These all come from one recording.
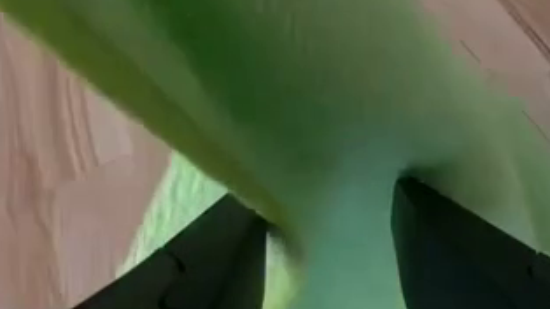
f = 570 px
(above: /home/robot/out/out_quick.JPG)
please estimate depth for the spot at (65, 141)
24.3 cm or so.
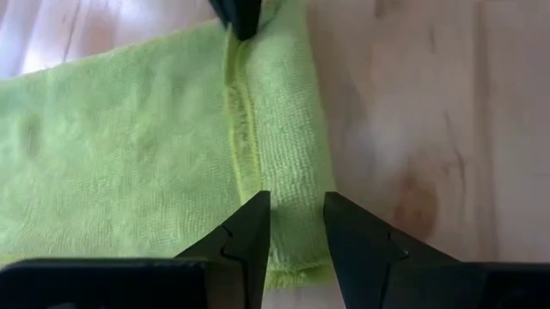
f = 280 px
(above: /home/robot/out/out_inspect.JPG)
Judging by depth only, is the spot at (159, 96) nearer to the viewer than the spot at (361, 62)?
no
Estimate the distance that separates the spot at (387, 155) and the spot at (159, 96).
About 12.4 cm.
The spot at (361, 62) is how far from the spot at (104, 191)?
It's about 15.1 cm.
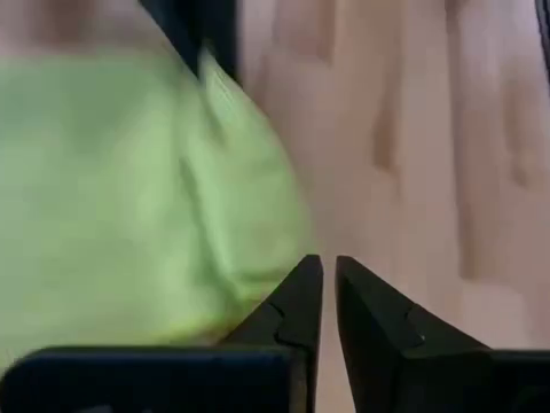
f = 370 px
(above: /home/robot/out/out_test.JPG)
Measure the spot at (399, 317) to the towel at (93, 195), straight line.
Just about 13.0 cm.
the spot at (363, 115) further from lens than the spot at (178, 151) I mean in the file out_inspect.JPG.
no
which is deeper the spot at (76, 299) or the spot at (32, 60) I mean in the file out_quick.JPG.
The spot at (32, 60) sits farther back.
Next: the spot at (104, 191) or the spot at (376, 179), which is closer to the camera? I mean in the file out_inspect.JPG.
the spot at (376, 179)
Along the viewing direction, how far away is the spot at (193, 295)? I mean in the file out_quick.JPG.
Estimated at 6.4 cm.
